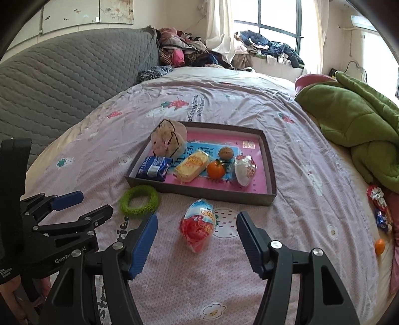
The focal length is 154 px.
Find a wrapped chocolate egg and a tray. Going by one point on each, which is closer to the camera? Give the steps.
Wrapped chocolate egg: at (198, 226), depth ~ 18.9 cm
Tray: at (199, 191), depth ~ 27.1 cm
Depths: 18.9 < 27.1
Closer: wrapped chocolate egg
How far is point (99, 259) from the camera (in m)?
0.07
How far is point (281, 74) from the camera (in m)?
1.96
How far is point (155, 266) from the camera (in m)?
0.19
